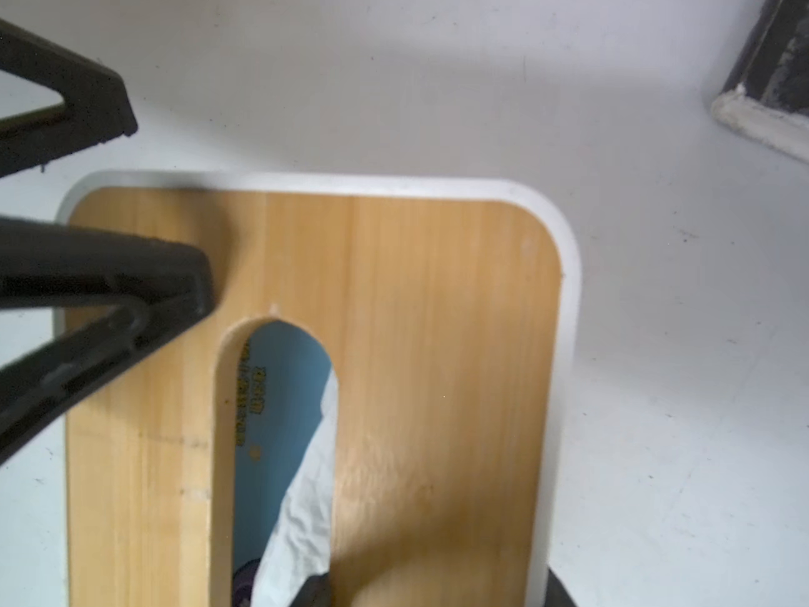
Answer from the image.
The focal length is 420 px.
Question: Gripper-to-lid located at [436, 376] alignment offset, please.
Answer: 0.2 cm to the right and 4.8 cm up, then it's aligned.

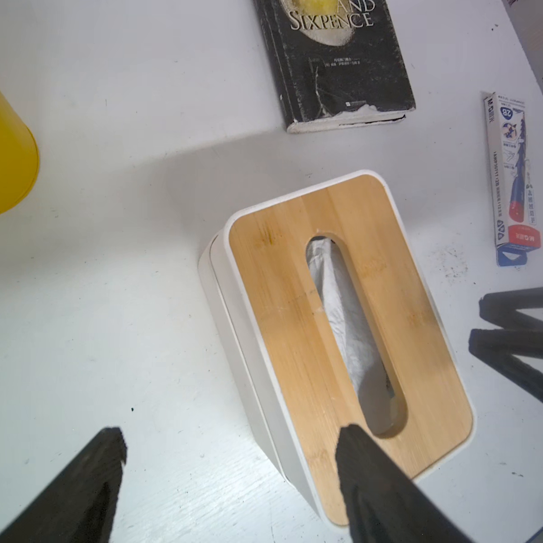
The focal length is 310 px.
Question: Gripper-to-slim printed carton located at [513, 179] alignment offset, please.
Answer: 33.2 cm to the right and 1.3 cm up, then it's aligned.

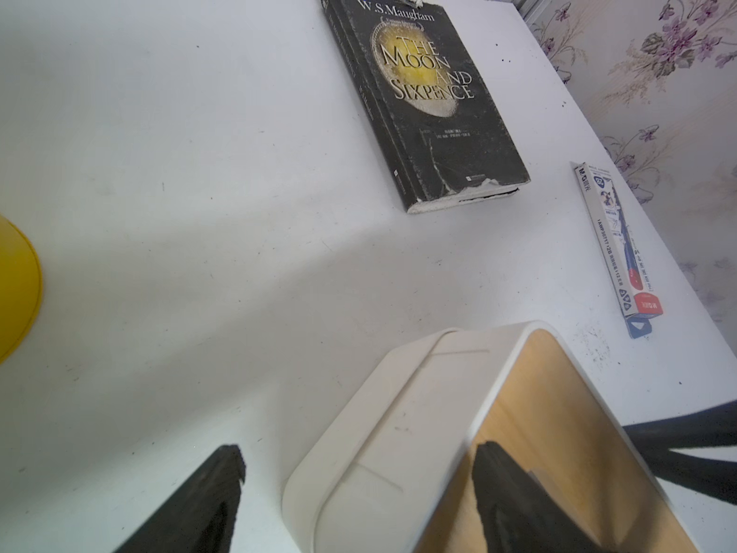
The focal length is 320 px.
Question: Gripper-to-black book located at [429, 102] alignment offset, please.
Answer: 6.4 cm to the right and 9.2 cm up, then it's aligned.

